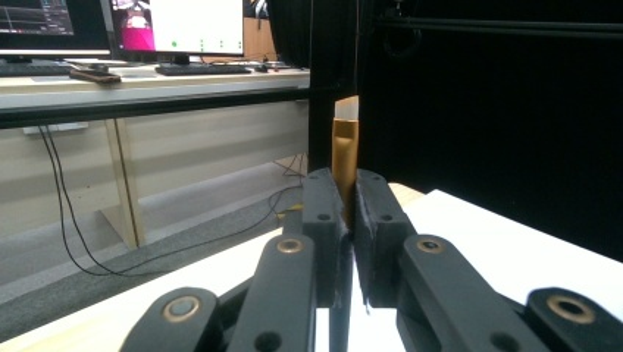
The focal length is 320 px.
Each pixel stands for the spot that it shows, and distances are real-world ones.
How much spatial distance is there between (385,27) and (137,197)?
1333mm

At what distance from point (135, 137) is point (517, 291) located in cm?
139.1

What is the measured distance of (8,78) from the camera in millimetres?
1078

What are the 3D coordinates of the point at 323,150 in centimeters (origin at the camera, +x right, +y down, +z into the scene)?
(5.9, -12.5, 156.1)

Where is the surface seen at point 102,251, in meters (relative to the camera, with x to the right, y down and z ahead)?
(-0.969, 0.351, 1.460)

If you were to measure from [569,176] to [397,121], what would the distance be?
70.7 centimetres

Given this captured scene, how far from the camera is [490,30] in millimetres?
1097

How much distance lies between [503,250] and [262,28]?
3.74 m

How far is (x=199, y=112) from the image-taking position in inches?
58.34

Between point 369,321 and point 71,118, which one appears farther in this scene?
point 71,118

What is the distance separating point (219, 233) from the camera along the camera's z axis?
1.69 meters

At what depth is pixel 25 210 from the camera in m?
1.11

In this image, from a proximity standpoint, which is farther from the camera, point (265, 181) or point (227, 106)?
point (265, 181)

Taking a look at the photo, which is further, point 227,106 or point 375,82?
point 375,82

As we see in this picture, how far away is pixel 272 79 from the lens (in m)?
1.64

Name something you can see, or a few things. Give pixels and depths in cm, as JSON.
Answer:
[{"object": "pen", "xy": [346, 150], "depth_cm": 9.9}]

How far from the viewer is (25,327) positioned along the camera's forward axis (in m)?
1.10

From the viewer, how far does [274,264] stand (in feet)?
0.21
